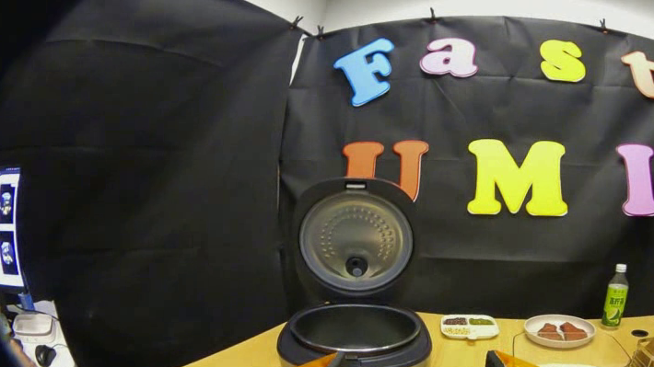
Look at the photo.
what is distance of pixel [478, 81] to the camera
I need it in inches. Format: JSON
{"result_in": 37.9}

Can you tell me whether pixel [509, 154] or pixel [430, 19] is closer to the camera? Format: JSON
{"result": "pixel [509, 154]"}

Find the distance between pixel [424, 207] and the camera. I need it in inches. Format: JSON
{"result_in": 38.1}

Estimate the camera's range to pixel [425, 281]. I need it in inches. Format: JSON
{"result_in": 35.7}

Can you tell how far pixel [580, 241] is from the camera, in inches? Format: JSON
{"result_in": 26.4}

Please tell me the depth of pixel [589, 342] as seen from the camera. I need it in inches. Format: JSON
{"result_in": 15.0}

